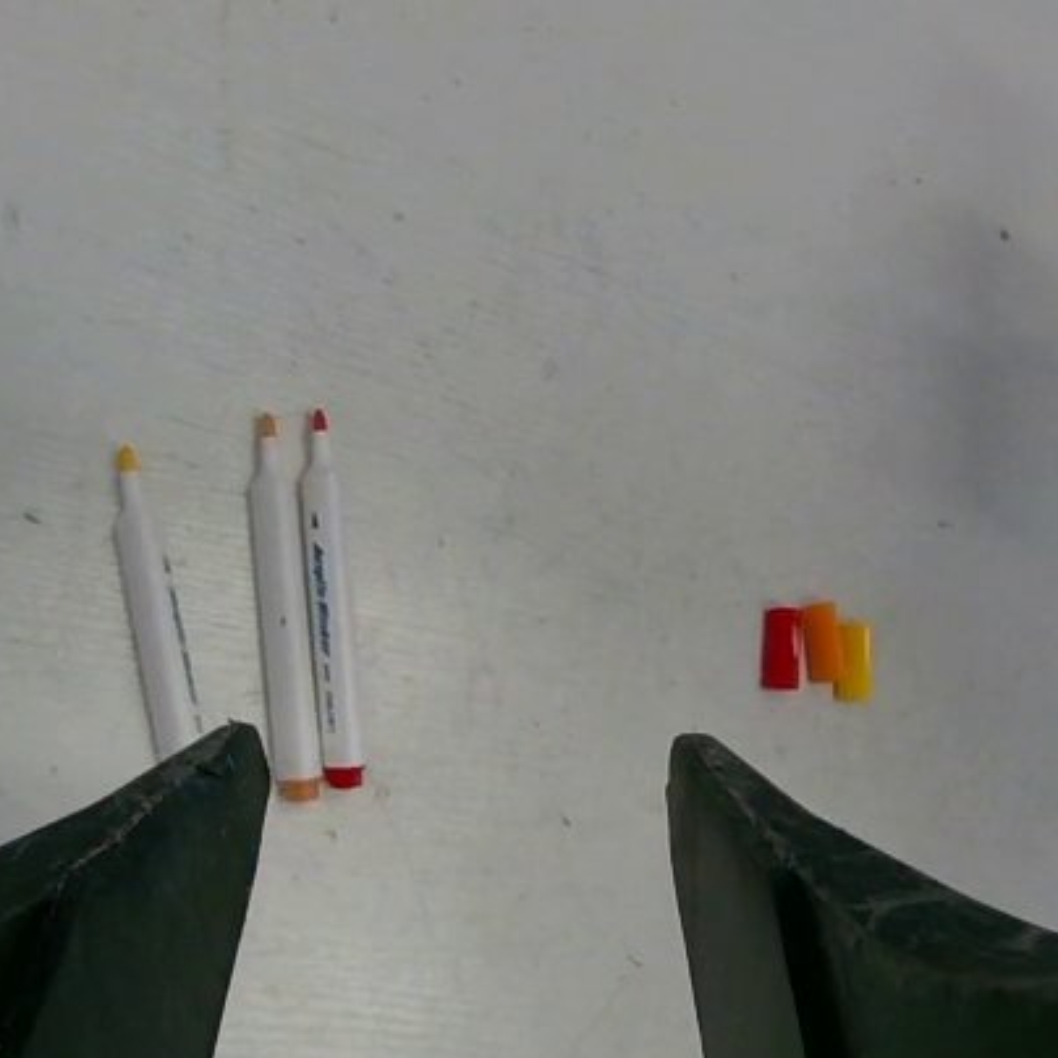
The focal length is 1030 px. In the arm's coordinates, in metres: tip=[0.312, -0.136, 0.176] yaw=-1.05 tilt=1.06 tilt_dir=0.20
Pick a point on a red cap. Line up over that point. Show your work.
Red cap: pixel (784, 621)
Where the gripper would land: (203, 740)
Offset right in the image: about 0.209 m
Offset up in the image: about 0.044 m
Image right, in the arm's axes = (cos(yaw), sin(yaw)) = (cos(-1.05), sin(-1.05)) = (0.498, -0.867)
Image up, in the arm's axes = (-sin(yaw), cos(yaw)) = (0.867, 0.498)
Move = offset right * image right + offset up * image up = 0.209 * (0.498, -0.867) + 0.044 * (0.867, 0.498) = (0.142, -0.159) m
Target = tip + move = (0.312, -0.136) + (0.142, -0.159) = (0.454, -0.295) m
Length of the move = sqrt(0.142^2 + (-0.159)^2) = 0.213 m
Lined up before the move (within 0.02 m)? 0.213 >= 0.02, so no
